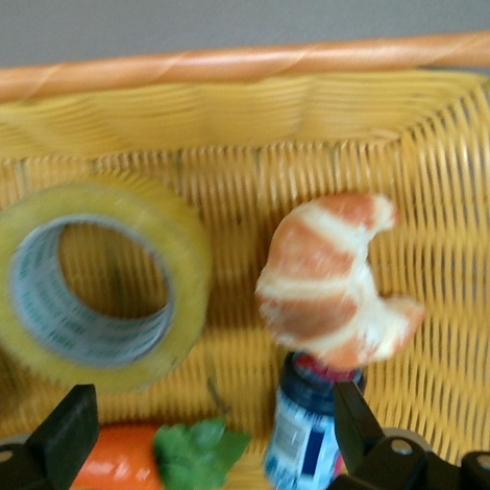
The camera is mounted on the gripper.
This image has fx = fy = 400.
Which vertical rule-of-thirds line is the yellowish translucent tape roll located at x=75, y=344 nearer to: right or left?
left
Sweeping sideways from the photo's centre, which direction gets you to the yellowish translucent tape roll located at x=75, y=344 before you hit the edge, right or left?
left
